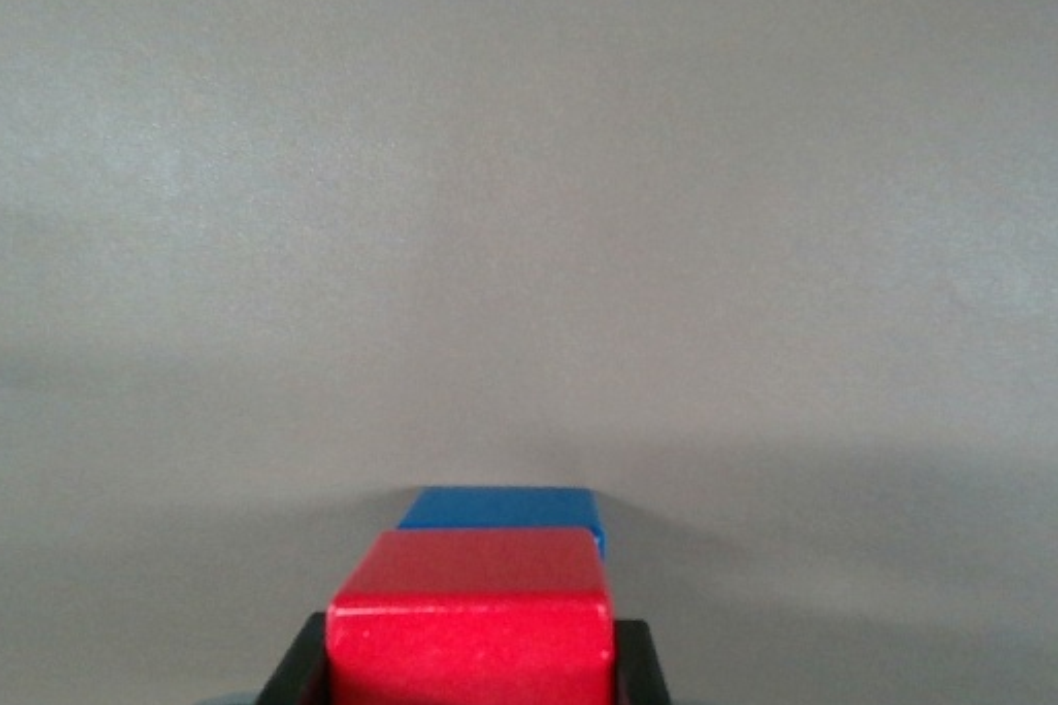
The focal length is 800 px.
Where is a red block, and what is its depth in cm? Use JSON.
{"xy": [471, 638], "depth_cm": 13.4}
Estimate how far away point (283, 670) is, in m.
0.13
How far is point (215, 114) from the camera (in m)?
0.22
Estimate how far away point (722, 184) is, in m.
0.22
